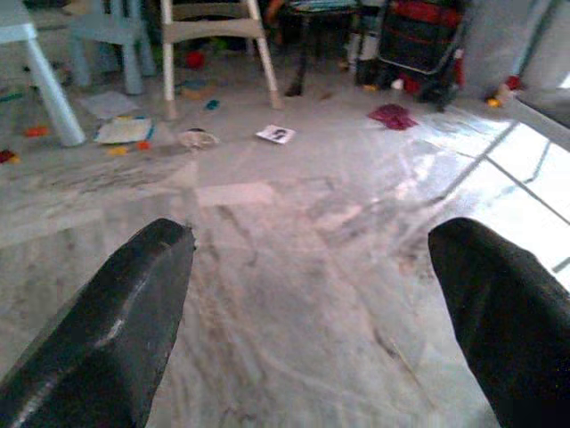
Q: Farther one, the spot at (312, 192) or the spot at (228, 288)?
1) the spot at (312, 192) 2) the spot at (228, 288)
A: 1
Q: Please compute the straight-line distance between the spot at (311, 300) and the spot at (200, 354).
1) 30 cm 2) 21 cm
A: 1
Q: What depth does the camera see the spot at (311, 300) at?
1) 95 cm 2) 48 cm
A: 1
